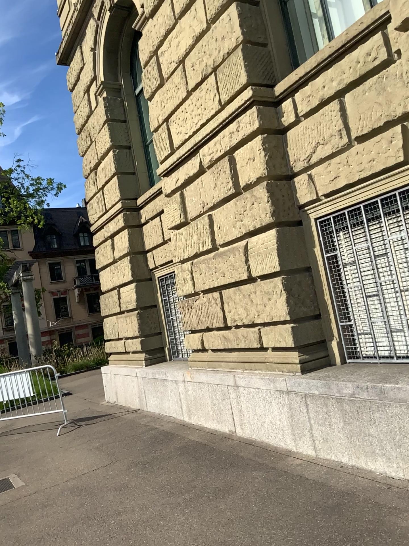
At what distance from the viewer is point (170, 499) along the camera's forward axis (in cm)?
384

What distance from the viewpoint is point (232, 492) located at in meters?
3.77

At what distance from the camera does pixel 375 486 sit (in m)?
3.46

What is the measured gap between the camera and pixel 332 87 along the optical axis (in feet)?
14.1

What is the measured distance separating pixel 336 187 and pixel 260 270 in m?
1.15

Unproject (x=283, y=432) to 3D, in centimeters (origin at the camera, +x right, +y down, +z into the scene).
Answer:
(79, 165, 452)

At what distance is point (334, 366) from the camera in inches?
182

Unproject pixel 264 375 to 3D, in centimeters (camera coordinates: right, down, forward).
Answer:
(65, 116, 488)

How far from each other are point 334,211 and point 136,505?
10.6ft

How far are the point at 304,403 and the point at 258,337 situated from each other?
2.94 ft

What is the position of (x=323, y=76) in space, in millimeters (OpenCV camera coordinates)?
(1163, -1837, 4387)

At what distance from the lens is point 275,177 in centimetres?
487

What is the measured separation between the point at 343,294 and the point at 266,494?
6.98ft

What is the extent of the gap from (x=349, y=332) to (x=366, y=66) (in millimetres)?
2547

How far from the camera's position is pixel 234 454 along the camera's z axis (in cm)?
457

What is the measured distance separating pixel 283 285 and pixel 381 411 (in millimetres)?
1617

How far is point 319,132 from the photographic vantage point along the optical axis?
4.49 m

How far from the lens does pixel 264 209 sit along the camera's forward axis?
4.91 m
